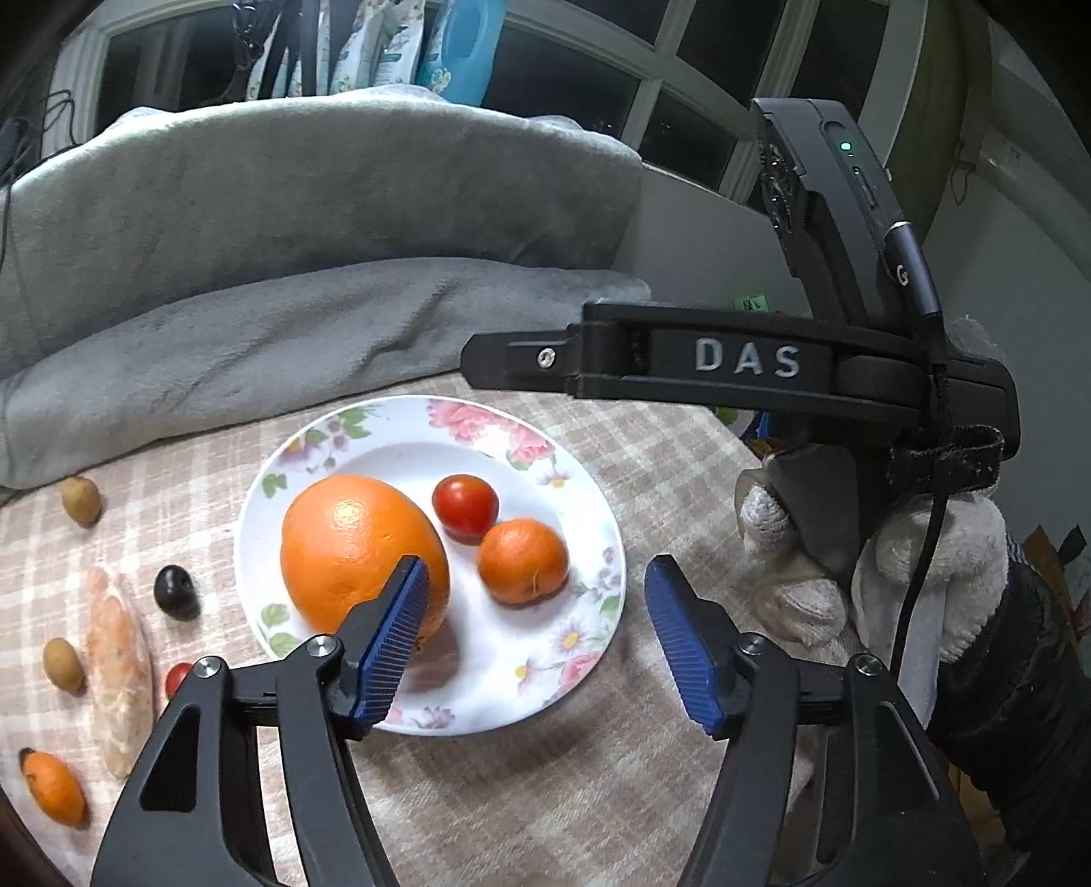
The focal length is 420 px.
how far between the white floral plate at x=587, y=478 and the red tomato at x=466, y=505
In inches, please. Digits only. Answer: 2.7
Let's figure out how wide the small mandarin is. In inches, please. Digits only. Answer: 1.5
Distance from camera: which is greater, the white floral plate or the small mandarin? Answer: white floral plate
